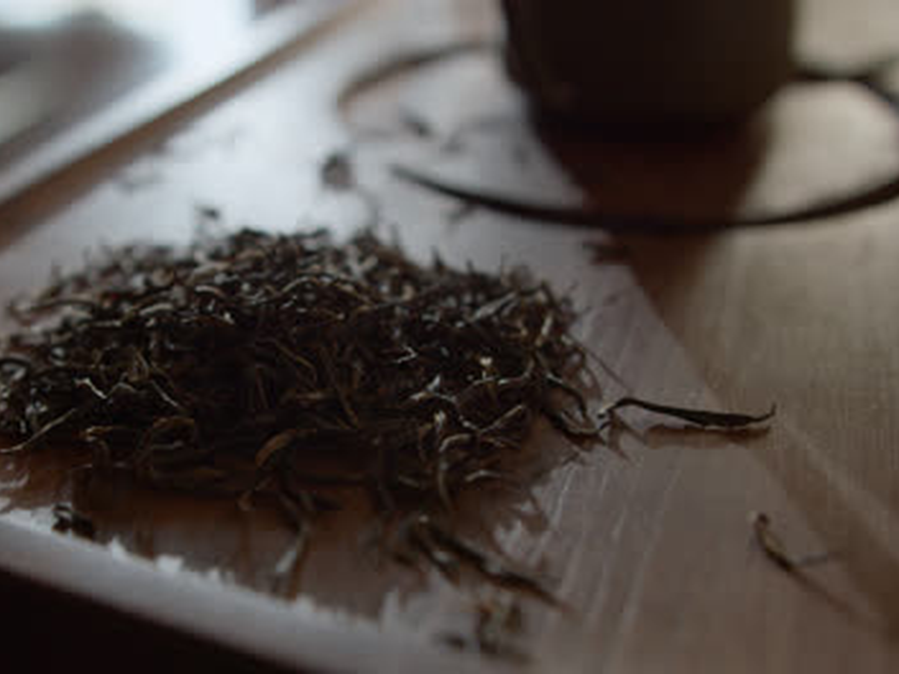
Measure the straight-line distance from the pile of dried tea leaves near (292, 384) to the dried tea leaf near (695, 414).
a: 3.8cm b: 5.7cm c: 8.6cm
b

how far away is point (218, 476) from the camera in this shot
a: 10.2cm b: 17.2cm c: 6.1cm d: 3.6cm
b

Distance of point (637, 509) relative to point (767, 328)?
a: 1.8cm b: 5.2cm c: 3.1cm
b

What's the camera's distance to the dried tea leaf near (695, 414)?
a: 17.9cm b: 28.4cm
a

